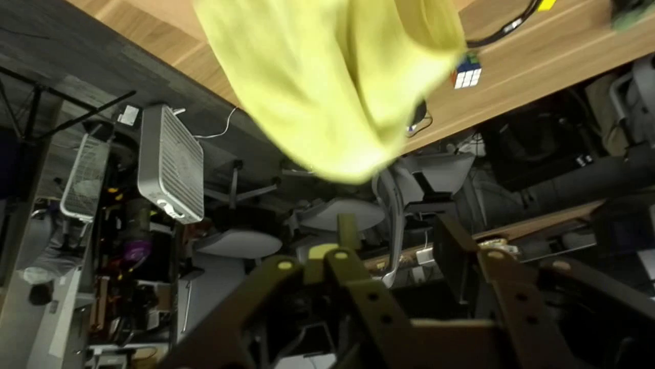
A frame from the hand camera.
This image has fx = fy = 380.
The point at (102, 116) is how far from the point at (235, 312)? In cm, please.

My estimate is 228 centimetres.

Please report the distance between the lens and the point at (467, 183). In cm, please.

Roughly 285 centimetres from the viewpoint.

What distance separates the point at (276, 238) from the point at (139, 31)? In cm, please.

About 200 centimetres.

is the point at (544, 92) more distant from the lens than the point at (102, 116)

no

